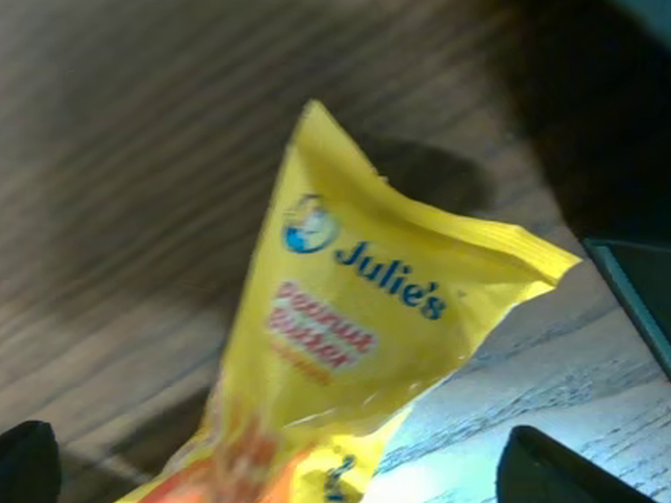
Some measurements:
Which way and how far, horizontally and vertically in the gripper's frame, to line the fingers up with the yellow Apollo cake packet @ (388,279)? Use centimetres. 2.3 cm to the right, 2.3 cm up
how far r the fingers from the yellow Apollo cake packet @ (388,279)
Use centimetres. About 3.9 cm
